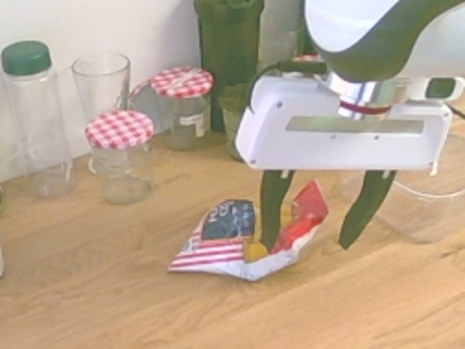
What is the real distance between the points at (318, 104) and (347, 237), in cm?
17.4
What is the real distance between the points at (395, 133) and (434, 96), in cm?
4.9
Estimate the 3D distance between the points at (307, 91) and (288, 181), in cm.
9.2
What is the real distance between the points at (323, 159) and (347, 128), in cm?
3.5
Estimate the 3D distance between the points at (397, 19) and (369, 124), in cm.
22.2
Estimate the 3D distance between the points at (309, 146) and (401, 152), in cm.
9.7
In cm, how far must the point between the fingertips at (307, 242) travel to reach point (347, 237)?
4.2
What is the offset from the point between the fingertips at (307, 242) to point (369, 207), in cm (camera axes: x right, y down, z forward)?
5.8, -3.5, -2.2
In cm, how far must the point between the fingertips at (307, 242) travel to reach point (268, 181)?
9.0
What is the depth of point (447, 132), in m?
0.672
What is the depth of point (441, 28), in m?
0.459
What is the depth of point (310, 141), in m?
0.643
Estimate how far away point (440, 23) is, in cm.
45.0
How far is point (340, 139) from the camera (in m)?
0.650
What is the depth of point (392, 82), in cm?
59.8
